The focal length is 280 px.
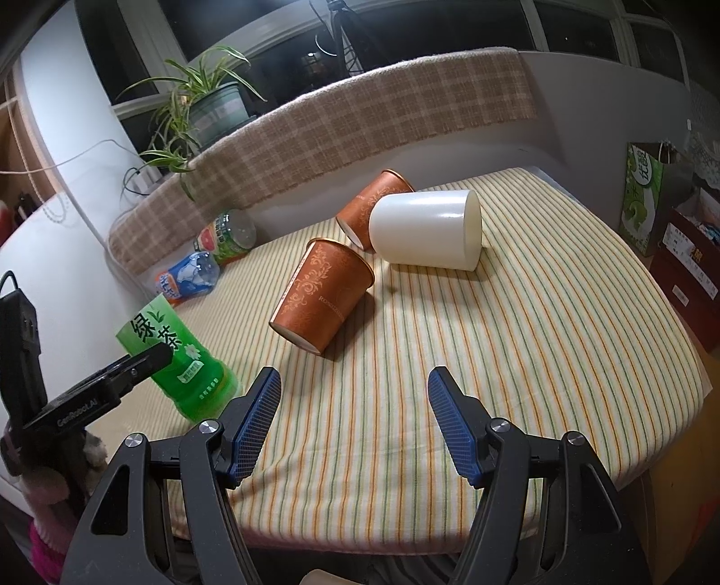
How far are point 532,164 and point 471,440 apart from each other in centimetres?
50.8

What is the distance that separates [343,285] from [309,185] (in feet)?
0.891

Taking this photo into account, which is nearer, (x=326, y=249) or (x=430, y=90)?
(x=326, y=249)

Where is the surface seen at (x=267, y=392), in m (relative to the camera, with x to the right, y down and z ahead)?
(-0.034, 0.036, 0.099)

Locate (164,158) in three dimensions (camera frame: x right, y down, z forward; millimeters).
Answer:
(-302, -224, 322)

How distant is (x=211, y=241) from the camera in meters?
0.416

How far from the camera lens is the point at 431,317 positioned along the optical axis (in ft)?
0.736

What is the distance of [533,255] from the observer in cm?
22.3

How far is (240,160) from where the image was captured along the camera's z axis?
1.263 ft

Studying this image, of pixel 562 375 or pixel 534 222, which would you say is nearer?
pixel 562 375

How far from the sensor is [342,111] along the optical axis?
13.31 inches

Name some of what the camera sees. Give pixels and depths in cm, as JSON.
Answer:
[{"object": "white cup", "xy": [428, 230], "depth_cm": 21.7}]

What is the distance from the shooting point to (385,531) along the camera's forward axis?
0.400ft

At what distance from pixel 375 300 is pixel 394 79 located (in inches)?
12.61

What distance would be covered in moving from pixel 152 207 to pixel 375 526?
602 mm

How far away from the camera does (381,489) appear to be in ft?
0.471

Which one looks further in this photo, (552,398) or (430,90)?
(430,90)

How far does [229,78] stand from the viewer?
40.2cm
